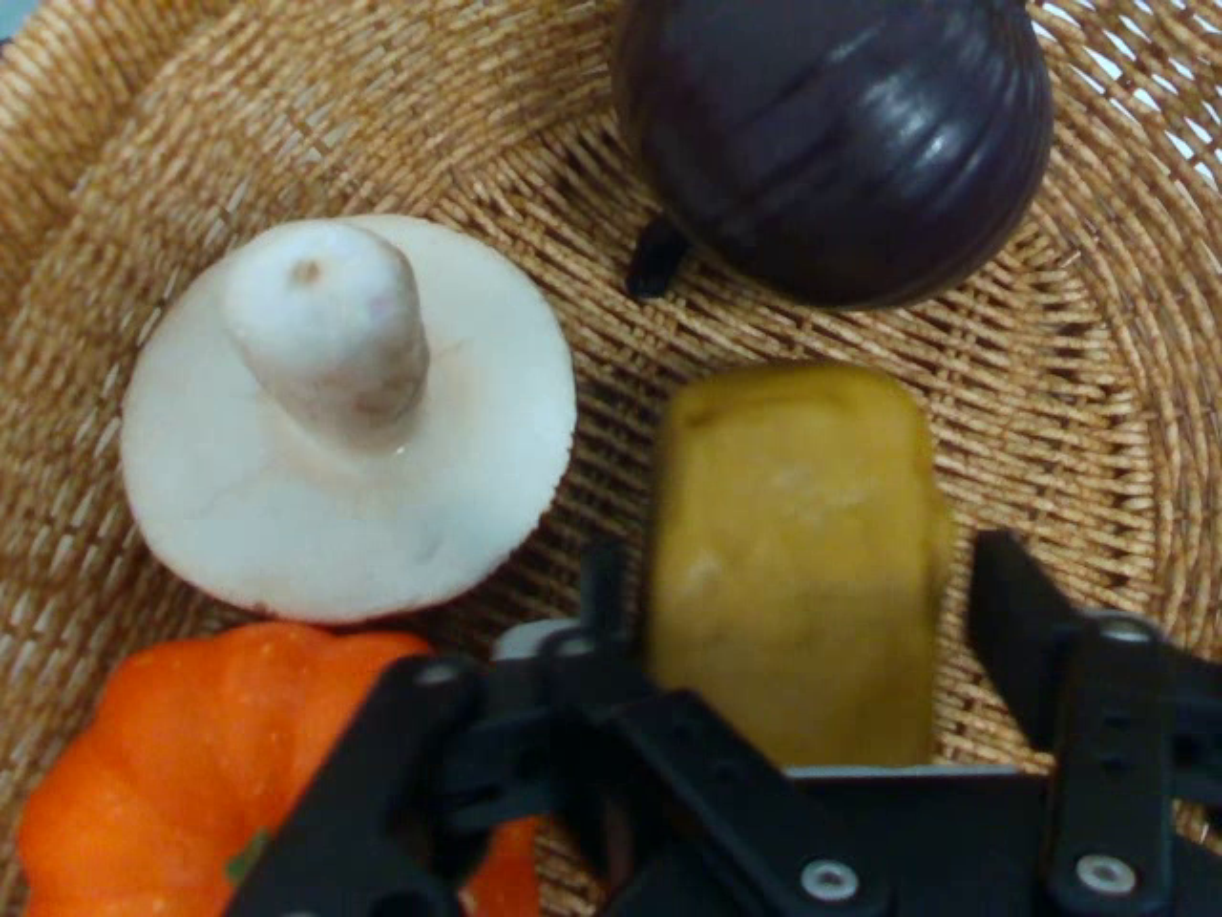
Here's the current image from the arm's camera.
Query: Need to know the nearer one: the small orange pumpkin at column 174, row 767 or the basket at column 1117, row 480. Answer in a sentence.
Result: In the comparison between the small orange pumpkin at column 174, row 767 and the basket at column 1117, row 480, the closer to the camera is the small orange pumpkin.
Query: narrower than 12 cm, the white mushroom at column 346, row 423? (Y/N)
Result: Y
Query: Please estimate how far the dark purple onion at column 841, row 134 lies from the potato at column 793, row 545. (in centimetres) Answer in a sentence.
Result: As the crow flies, the dark purple onion at column 841, row 134 to the potato at column 793, row 545 is 6.4 cm.
